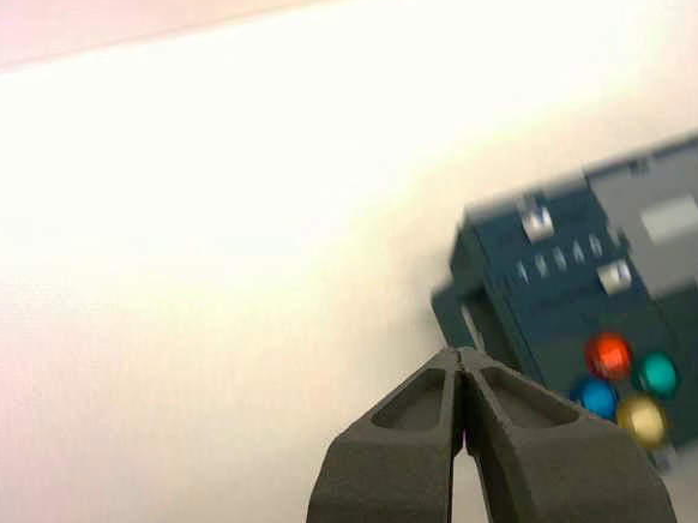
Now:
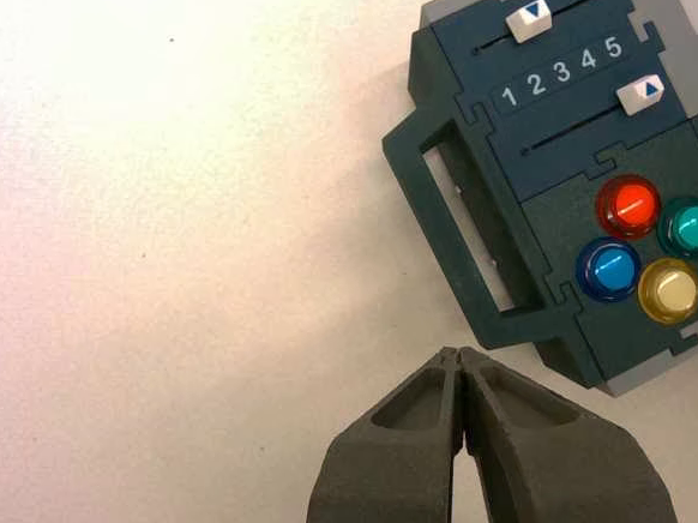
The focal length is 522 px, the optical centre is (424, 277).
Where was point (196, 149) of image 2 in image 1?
[287, 292]
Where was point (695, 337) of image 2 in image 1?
[665, 463]
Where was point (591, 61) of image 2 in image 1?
[581, 255]
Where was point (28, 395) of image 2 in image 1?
[114, 473]
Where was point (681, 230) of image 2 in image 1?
[649, 376]
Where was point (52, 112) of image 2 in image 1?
[189, 257]
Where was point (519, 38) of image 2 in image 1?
[531, 236]
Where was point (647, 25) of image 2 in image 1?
[620, 236]
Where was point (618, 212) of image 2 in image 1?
[601, 359]
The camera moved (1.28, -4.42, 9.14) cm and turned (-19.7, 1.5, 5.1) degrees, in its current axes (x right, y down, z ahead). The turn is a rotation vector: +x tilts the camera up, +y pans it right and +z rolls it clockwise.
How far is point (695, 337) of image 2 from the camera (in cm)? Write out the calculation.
Same point in image 1: (665, 463)
Lens distortion: small
With the camera's turn undone = (665, 463) rotated by (19.7, -1.5, -5.1) degrees = (644, 256)
Disparity in y = 256 - 337 = -81 px
Pixels from centre = 256 - 277 = -21 px
Depth = (focal length * move down - pixels from centre * move ahead) / disparity = (522 * (-4.42) - (-21) * 9.14) / (-81) = (-2307.24 - (-191.94)) / (-81) = -2115.3 / (-81) = 26.1 cm
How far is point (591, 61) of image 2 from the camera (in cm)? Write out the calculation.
Same point in image 1: (581, 255)
Lens distortion: small
With the camera's turn undone = (581, 255) rotated by (19.7, -1.5, -5.1) degrees = (567, 51)
Disparity in x = 567 - 591 = -24 px
Pixels from centre = 567 - 424 = 143 px
Depth = (focal length * move right - pixels from centre * move ahead) / disparity = (522 * 1.28 - 143 * 9.14) / (-24) = (668.16 - 1307.02) / (-24) = -638.86 / (-24) = 26.6 cm
